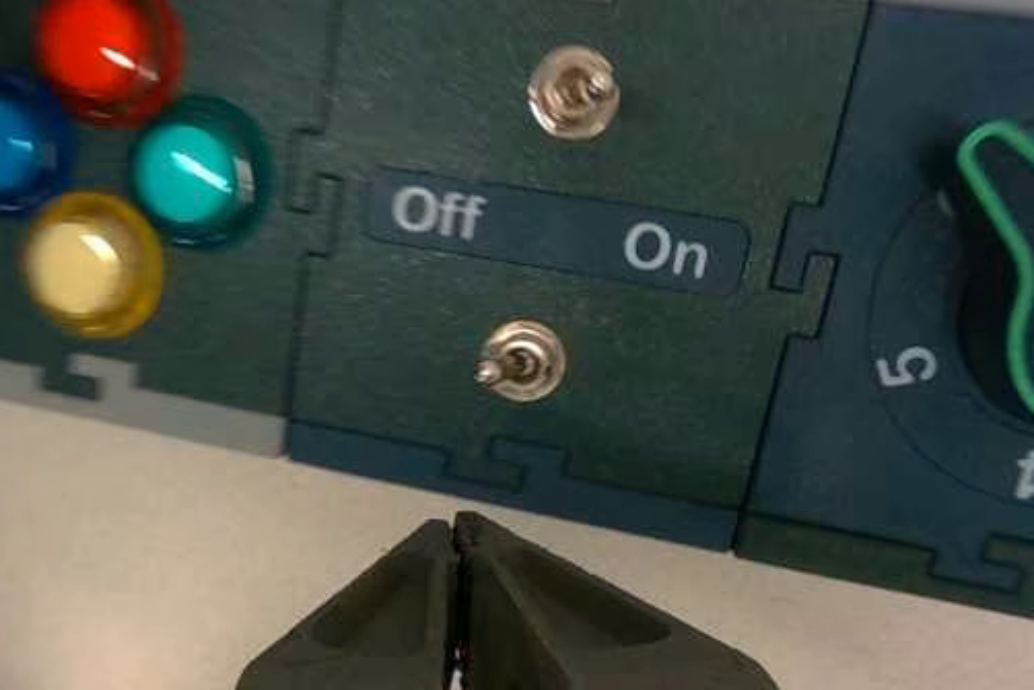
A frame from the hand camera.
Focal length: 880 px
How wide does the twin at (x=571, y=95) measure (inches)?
0.7 inches

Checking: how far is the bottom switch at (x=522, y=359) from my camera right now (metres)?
Close to 0.181 metres.

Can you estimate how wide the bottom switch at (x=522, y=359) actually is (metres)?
That'd be about 0.018 metres.

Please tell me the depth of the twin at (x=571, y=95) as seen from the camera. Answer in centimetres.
17.0 centimetres or so.

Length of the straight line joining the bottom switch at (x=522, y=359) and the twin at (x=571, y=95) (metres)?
The distance is about 0.053 metres.

